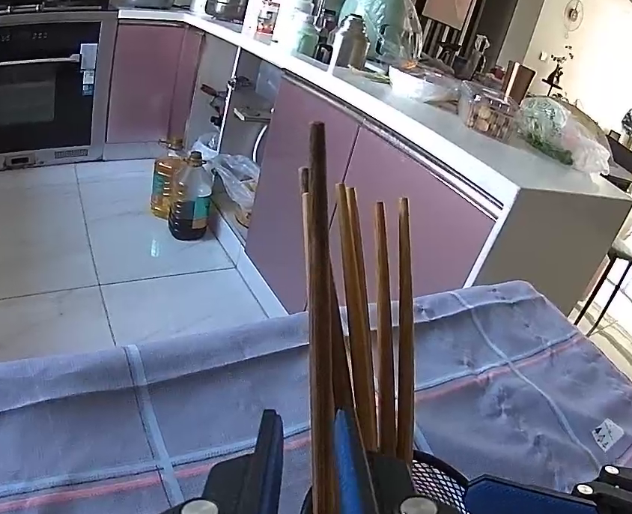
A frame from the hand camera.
1. Length of the straight line joining the surface at column 239, row 91 and the surface at column 65, row 106?
[A] 95.3cm
[B] 197.0cm
A
2. Length of the straight line joining the surface at column 598, row 162 and the surface at column 472, row 342?
[A] 86.1cm
[B] 59.8cm
A
3. Length of the straight line joining the surface at column 264, row 500 and the surface at column 89, row 482?
[A] 29.6cm
[B] 19.9cm
[C] 9.0cm
[D] 13.4cm
B
4. Depth estimate for the surface at column 264, row 500, please.
[A] 8.1cm
[B] 17.4cm
A
